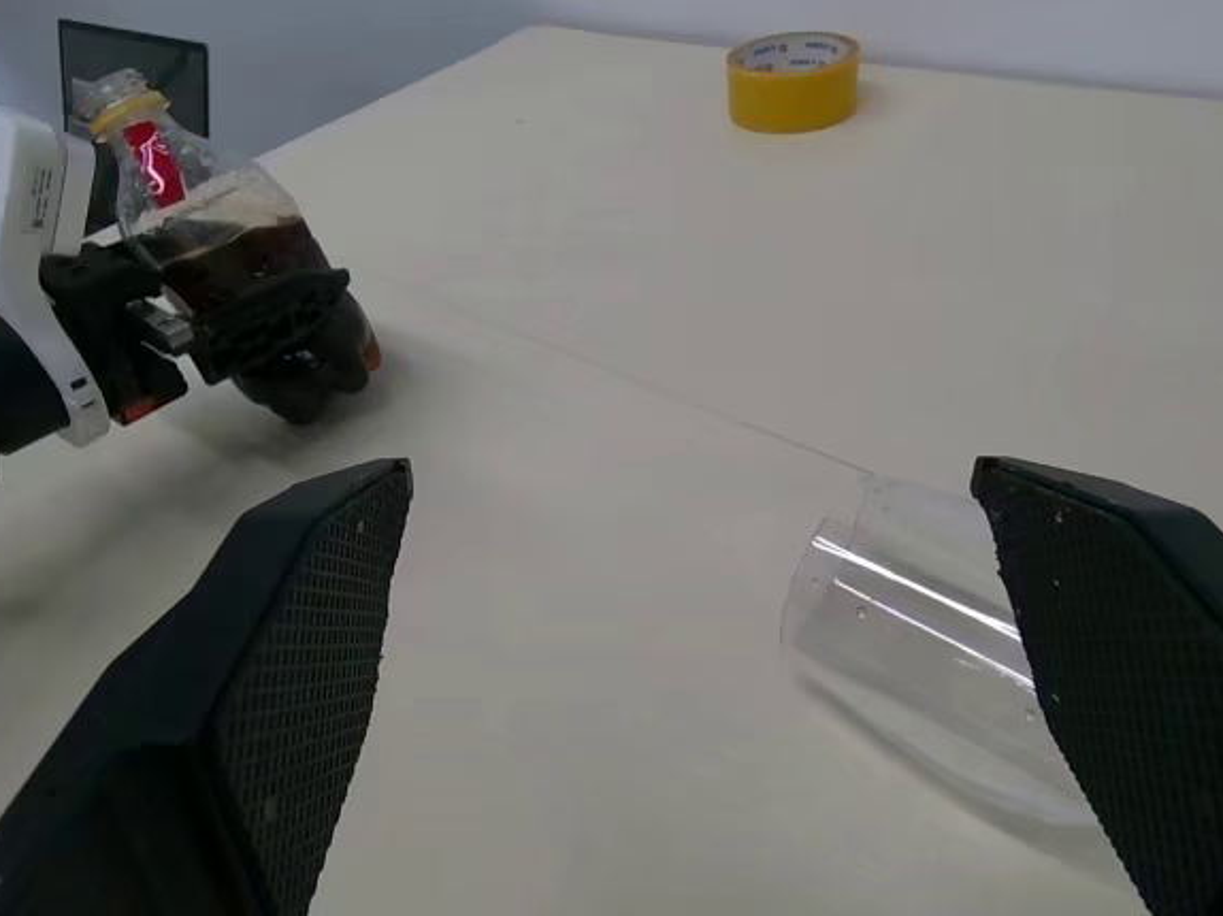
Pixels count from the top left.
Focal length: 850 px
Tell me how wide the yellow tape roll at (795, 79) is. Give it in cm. 8 cm.
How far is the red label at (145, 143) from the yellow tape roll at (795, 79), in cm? 37 cm.
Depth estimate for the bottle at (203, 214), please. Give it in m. 0.31 m.
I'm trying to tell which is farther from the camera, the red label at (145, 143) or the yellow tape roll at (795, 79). The yellow tape roll.
